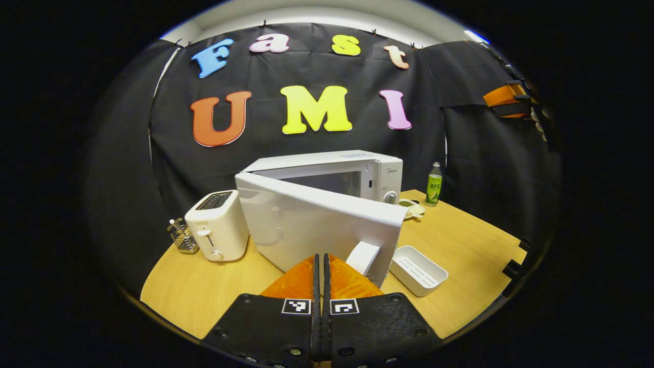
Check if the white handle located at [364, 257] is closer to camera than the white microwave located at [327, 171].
Yes.
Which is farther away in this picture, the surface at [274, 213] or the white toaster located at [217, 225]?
The white toaster located at [217, 225].
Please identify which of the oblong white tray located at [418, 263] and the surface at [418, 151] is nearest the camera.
The oblong white tray located at [418, 263].
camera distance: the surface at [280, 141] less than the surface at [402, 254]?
No.
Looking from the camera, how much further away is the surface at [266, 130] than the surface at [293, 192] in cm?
About 46.7 cm.
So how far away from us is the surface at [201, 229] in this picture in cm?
About 27.8 cm.
